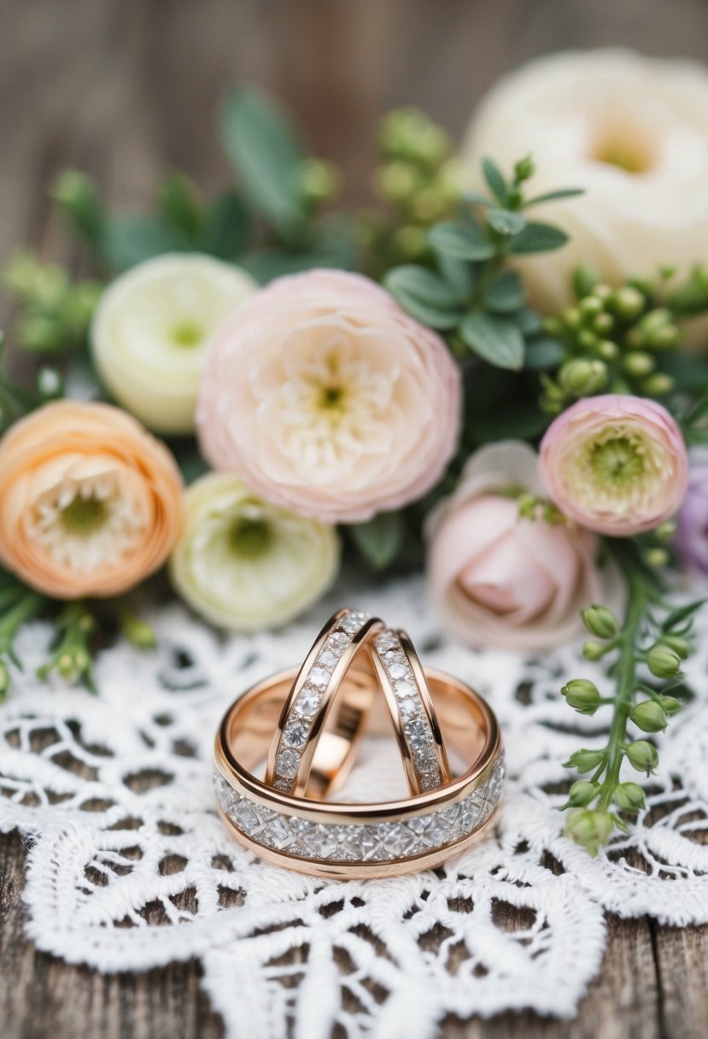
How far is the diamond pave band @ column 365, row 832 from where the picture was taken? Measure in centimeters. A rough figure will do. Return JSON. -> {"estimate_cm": 12}
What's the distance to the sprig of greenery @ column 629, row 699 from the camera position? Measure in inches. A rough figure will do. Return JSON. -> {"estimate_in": 5}
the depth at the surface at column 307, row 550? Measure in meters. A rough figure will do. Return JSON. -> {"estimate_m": 0.15}
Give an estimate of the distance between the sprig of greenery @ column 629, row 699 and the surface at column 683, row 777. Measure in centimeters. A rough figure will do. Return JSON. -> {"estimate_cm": 1}
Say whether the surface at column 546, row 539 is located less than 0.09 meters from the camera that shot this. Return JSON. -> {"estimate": false}
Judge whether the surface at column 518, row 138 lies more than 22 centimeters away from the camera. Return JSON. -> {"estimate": false}
